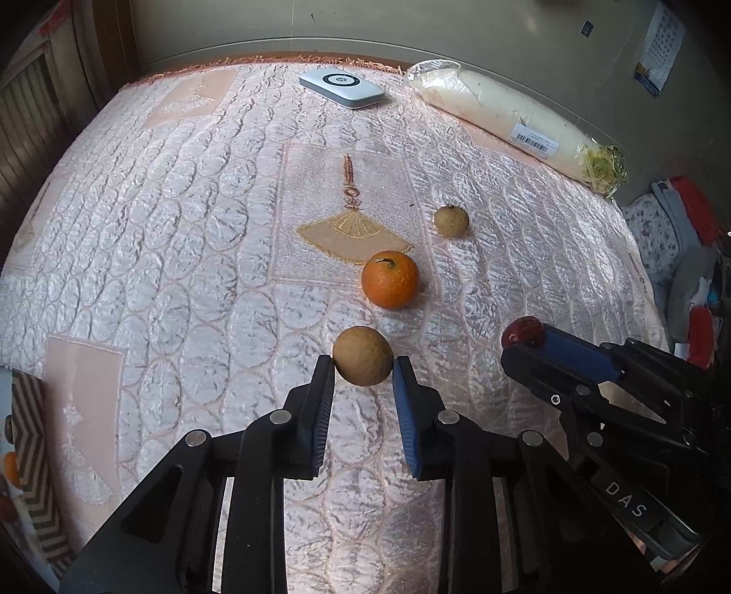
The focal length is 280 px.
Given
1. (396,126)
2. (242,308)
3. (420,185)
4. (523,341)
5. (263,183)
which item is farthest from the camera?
(396,126)

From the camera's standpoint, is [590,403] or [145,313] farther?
[145,313]

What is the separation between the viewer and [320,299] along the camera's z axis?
0.162 metres

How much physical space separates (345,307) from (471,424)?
0.341 feet

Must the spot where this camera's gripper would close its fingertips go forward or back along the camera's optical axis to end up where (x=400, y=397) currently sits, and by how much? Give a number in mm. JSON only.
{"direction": "back", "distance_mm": 30}

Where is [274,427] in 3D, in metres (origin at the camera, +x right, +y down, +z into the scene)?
(-0.025, 0.037, 0.073)

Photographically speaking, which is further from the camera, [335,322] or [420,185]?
[420,185]

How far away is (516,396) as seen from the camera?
15.6 cm

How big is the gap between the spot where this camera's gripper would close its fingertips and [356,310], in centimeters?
4.3

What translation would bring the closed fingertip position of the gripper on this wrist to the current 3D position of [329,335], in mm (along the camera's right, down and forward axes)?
(-17, -15, 24)

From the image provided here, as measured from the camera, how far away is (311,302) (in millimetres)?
160

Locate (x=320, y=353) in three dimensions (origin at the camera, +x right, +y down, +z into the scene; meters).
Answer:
(-0.022, 0.030, 0.150)

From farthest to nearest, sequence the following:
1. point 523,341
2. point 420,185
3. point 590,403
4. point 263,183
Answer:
point 420,185 → point 263,183 → point 523,341 → point 590,403

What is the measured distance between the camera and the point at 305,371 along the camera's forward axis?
0.144m

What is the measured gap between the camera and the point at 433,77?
23.8 cm

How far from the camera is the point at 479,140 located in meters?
0.263

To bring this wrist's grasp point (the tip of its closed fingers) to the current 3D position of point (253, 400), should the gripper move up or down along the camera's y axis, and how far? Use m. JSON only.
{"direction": "down", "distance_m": 0.019}

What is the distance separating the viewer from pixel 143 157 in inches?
7.37

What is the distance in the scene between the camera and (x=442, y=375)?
0.155m

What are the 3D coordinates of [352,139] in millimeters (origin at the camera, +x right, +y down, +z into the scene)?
(-9, -145, 227)

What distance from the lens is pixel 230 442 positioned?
0.070m

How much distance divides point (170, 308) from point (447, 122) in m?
0.322

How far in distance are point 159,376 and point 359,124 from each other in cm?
26.7

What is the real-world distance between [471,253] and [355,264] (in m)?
0.086

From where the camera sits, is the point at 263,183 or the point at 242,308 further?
the point at 263,183

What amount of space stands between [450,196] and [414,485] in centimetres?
21.0

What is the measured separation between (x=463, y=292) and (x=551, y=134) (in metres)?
0.245
